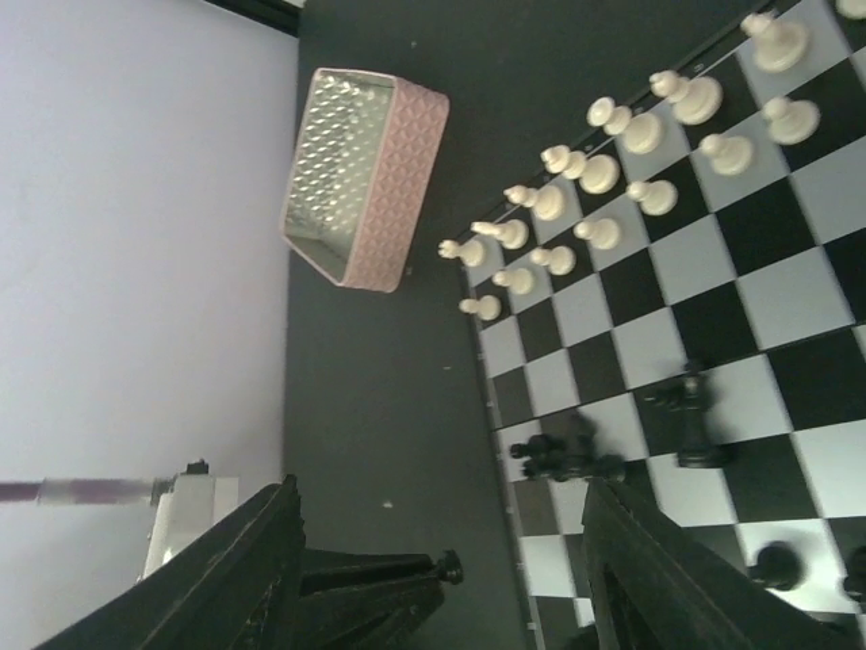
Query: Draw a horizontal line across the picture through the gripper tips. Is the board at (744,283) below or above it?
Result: above
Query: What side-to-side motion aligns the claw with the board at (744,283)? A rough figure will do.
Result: right 5 inches
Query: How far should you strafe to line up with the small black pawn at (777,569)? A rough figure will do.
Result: right 5 inches
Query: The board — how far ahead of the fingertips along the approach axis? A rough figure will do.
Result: about 5 inches
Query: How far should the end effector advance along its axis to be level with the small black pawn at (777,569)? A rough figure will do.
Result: about 3 inches
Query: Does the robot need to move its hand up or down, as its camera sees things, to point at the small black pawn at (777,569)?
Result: down
